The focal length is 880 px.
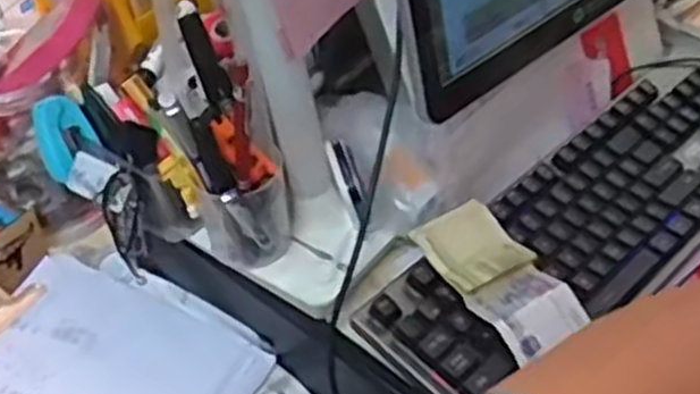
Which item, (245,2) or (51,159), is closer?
(245,2)

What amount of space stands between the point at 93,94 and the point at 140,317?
19.5 centimetres

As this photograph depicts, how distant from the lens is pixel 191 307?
738mm

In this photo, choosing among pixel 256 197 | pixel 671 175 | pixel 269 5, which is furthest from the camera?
pixel 671 175

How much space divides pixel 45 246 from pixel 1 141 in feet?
0.344

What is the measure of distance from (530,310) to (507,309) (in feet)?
0.052

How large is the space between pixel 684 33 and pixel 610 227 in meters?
0.279

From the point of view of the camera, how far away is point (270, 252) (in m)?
0.643

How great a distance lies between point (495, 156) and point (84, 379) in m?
0.362

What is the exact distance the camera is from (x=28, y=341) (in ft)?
2.300

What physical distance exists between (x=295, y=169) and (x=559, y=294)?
8.15 inches

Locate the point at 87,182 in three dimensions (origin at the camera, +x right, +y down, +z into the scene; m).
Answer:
(-0.196, -0.011, 0.649)

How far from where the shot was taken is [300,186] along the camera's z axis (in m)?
0.657

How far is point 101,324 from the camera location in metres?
0.721

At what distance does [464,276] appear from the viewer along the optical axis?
599 millimetres

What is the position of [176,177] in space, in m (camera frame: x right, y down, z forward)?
(-0.123, -0.014, 0.619)

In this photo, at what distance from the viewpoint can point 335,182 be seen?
64.7cm

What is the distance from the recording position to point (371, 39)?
671mm

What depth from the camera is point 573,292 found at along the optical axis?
59.8 centimetres

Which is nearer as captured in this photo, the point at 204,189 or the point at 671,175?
the point at 204,189

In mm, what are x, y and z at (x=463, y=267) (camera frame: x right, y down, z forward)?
(78, 48, 610)

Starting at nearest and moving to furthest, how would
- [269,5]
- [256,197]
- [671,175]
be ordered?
[269,5], [256,197], [671,175]
